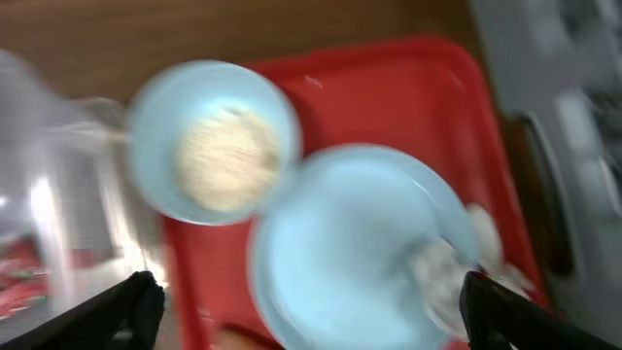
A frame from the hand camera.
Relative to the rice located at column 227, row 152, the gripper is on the right.
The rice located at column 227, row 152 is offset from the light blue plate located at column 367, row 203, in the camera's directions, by 4.7 inches to the left, 1.7 inches up and 0.6 inches back.
